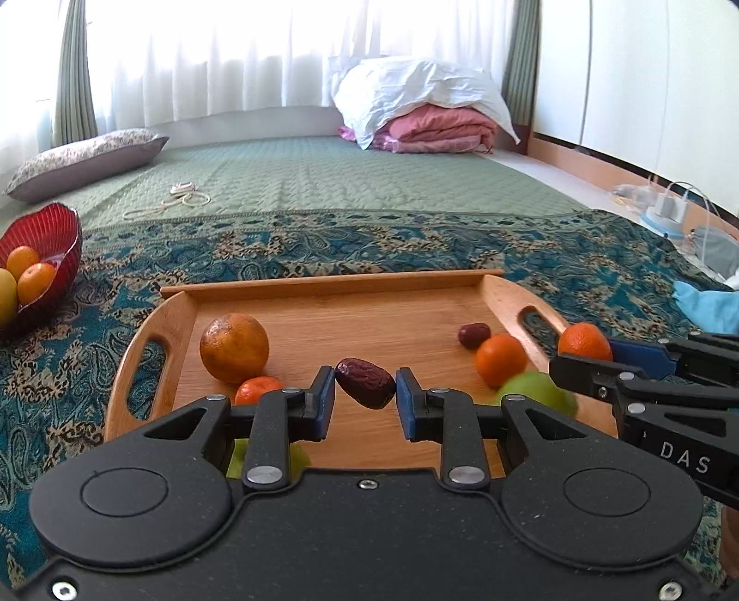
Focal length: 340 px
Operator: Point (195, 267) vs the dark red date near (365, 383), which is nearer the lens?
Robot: dark red date near (365, 383)
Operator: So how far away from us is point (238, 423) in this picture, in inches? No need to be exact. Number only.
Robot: 4
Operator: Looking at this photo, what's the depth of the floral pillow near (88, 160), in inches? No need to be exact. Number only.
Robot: 33
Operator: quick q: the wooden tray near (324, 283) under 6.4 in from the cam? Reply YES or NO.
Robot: NO.
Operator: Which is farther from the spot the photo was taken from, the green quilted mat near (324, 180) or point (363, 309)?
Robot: green quilted mat near (324, 180)
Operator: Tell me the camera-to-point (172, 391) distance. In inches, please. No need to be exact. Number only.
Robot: 9
